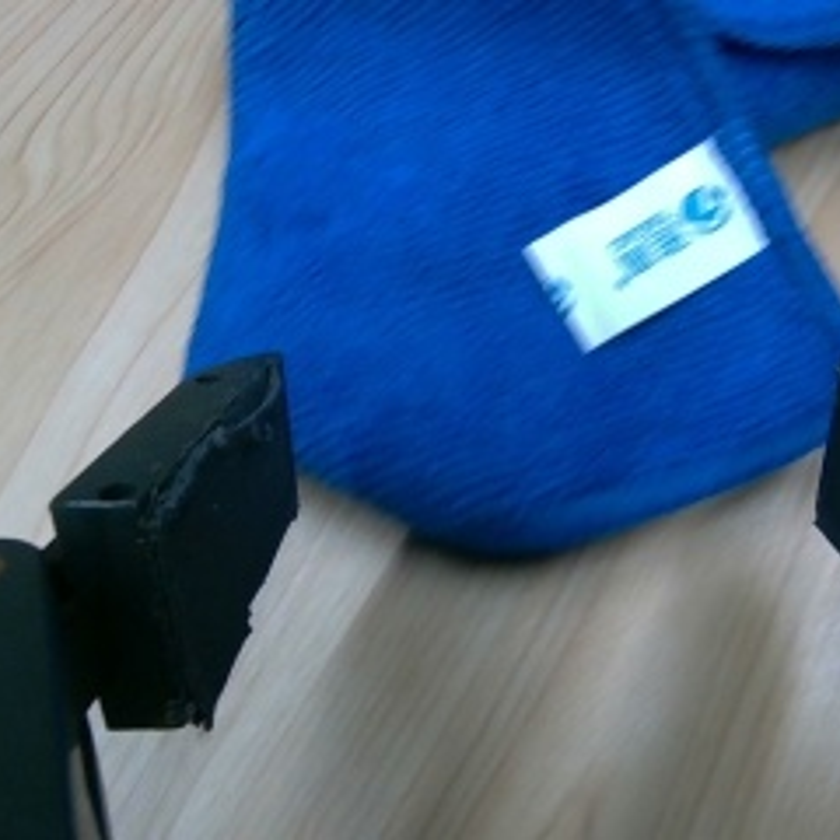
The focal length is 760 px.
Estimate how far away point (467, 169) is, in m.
0.136
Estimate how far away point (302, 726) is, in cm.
11.0
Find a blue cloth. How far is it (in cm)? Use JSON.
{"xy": [449, 120], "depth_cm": 14.0}
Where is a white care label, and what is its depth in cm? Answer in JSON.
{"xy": [635, 253], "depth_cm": 12.6}
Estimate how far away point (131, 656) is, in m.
0.068
